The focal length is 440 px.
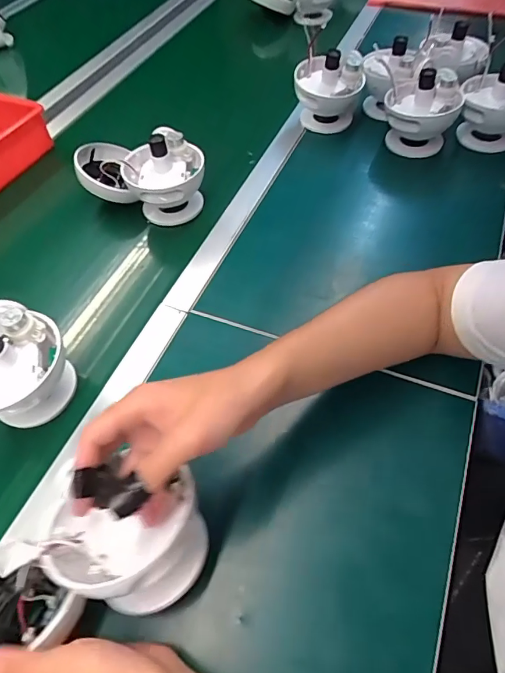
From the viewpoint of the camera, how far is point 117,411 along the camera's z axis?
0.31 meters

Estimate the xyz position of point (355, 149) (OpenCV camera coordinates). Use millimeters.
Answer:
(174, -319, 748)

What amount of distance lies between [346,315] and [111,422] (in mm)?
208

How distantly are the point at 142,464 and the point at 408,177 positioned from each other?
0.63 metres

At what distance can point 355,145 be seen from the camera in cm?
75.7

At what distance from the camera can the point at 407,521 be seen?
0.41 meters

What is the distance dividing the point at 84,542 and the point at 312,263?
0.43 m

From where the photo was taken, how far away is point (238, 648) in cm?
36.0

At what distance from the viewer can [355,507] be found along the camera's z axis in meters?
0.42

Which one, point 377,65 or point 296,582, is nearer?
point 296,582

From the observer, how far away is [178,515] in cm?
33.1

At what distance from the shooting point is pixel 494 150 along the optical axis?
28.61 inches

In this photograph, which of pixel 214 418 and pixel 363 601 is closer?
pixel 214 418

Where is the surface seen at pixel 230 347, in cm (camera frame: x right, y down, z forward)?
(-2.7, 1.3, 53.7)

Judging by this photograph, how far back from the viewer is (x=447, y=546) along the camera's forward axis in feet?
1.29

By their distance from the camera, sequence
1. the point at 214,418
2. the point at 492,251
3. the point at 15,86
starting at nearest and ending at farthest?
1. the point at 214,418
2. the point at 492,251
3. the point at 15,86

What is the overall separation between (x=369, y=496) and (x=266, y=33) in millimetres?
1186

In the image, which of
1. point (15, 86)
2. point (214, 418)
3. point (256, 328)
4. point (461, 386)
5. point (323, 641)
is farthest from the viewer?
point (15, 86)

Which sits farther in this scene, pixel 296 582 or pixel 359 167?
pixel 359 167

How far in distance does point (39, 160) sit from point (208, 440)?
2.285 ft

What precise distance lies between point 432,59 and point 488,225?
31.1 centimetres

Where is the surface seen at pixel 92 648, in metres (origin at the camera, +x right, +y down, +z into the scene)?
(-0.111, 0.217, 0.306)

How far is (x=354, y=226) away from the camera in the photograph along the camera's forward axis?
2.134ft
